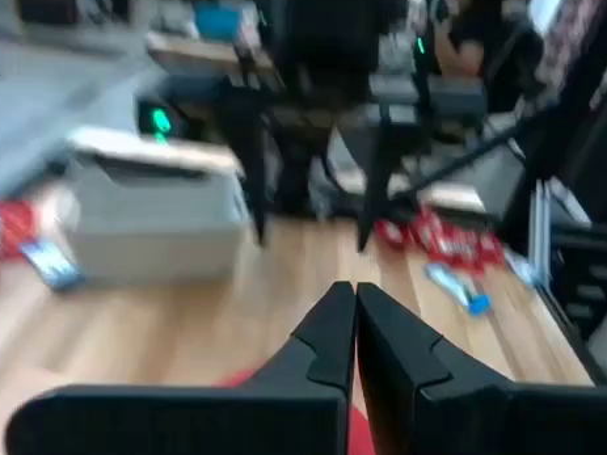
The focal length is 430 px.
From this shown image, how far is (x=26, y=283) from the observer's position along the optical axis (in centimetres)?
46.8

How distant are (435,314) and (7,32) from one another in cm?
541.0

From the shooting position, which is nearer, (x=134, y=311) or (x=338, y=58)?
(x=338, y=58)

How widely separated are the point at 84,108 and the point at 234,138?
133.45 inches

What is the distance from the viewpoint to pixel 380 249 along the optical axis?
2.031 ft

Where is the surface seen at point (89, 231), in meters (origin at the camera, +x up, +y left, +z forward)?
(-0.004, 0.216, 0.435)

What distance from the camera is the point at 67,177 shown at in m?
0.659

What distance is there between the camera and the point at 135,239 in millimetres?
451

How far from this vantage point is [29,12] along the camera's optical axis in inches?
177.00

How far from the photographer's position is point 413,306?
1.723 feet

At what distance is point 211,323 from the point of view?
1.504 ft

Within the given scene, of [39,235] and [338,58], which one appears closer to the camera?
[338,58]

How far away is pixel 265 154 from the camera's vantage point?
0.245 m

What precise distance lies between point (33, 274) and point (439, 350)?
20.67 inches

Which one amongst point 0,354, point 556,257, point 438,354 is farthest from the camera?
point 556,257

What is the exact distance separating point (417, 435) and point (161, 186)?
0.549 metres

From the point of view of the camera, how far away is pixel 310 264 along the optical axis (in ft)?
1.867

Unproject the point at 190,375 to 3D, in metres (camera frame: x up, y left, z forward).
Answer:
(-0.139, 0.105, 0.400)

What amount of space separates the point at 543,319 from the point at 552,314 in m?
0.022

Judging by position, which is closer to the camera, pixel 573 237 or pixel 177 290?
pixel 177 290

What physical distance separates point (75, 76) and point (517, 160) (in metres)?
3.971

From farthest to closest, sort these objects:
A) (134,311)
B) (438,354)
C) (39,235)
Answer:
(39,235) → (134,311) → (438,354)

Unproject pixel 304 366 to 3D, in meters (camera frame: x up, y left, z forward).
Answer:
(-0.021, 0.000, 0.063)
